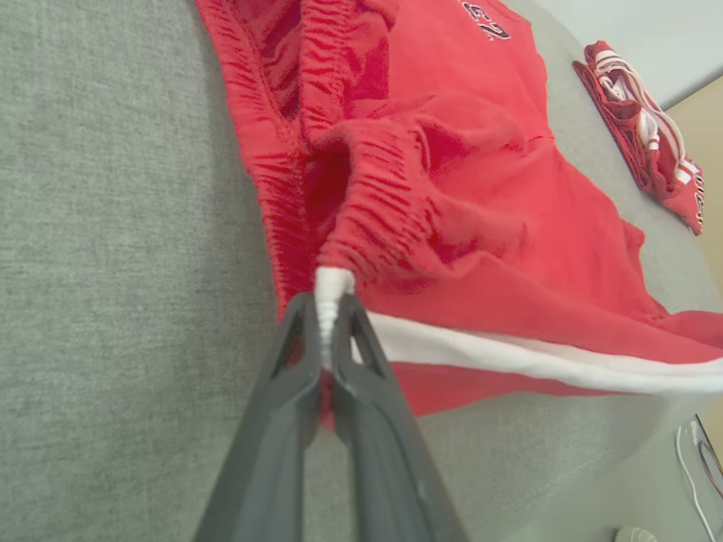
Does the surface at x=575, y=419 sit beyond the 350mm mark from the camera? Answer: No
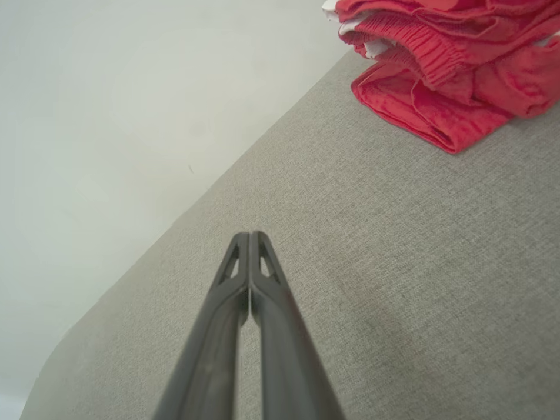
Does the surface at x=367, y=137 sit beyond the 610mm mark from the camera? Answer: No
